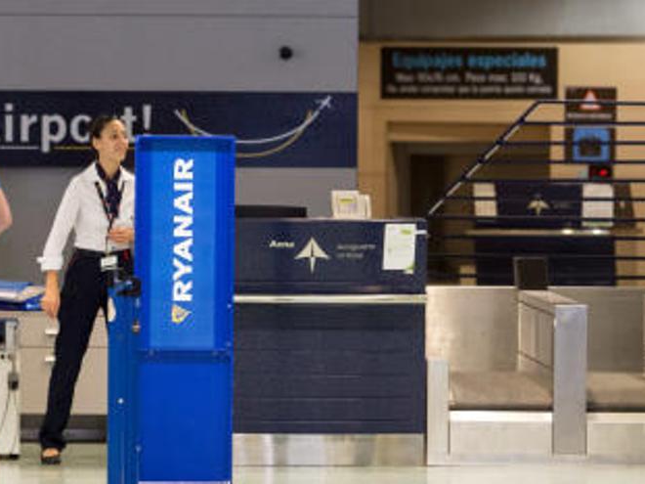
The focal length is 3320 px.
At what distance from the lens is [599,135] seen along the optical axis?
3121 centimetres

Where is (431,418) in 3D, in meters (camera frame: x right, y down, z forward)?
(0.48, 0.78, 14.67)

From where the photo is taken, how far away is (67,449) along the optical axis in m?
15.3

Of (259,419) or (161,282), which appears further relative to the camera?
(259,419)

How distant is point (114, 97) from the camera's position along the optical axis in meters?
19.1

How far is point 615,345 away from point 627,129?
48.6ft

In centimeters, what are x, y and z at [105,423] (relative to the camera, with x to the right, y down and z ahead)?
(-103, 86, 1575)

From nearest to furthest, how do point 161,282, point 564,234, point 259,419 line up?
1. point 161,282
2. point 259,419
3. point 564,234

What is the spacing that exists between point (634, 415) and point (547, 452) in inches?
18.5

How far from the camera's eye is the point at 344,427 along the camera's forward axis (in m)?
14.7

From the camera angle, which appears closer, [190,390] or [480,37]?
[190,390]

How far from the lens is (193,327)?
10910 mm

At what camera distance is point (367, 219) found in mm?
14769

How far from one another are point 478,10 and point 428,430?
14.1 m

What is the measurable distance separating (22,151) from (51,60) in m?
0.55

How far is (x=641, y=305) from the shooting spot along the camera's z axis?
16584 mm

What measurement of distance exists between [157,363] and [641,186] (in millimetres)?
20656

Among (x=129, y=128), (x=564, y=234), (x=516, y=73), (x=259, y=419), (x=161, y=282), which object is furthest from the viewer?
(x=516, y=73)

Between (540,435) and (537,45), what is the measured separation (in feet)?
55.0

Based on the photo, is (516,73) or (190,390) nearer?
(190,390)

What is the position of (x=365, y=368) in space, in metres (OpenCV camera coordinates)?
(0.19, 0.56, 14.64)

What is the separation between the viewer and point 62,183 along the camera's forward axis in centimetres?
1912

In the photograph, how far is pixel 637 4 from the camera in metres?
28.2
